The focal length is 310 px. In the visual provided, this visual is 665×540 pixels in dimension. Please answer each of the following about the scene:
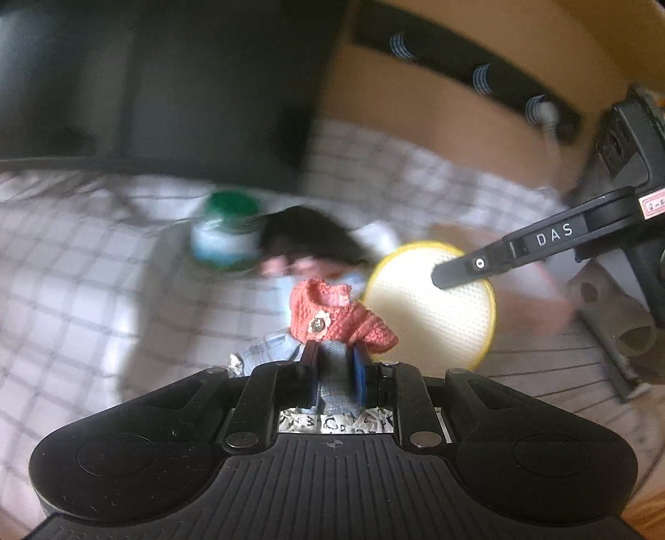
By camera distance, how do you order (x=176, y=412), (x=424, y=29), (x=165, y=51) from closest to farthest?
(x=176, y=412) → (x=165, y=51) → (x=424, y=29)

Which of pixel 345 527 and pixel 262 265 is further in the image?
pixel 262 265

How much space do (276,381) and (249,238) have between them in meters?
0.26

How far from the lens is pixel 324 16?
259 millimetres

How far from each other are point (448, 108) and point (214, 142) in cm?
38.9

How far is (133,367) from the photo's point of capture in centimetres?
20.9

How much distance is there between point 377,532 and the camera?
0.04 metres

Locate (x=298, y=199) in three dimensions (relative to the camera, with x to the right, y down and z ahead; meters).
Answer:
(-0.057, -0.118, 0.460)

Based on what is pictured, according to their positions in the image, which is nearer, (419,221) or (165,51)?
(165,51)

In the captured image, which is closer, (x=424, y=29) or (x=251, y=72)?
(x=251, y=72)

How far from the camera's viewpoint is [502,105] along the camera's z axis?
1.487 ft

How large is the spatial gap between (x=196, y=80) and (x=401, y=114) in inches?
12.83

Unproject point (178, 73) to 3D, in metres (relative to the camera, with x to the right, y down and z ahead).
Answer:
(-0.184, -0.237, 0.271)

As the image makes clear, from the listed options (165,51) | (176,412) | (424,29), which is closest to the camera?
(176,412)

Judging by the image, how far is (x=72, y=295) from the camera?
0.21 meters

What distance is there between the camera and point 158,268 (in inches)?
11.16

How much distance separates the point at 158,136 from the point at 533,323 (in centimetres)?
57.8

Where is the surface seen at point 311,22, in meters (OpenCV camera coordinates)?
(-0.027, -0.286, 0.262)

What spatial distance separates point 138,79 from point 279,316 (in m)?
0.34

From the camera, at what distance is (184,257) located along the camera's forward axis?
1.088ft

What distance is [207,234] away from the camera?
0.31 metres

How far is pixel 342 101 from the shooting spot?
435mm

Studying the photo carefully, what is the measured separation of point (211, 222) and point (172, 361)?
0.495ft
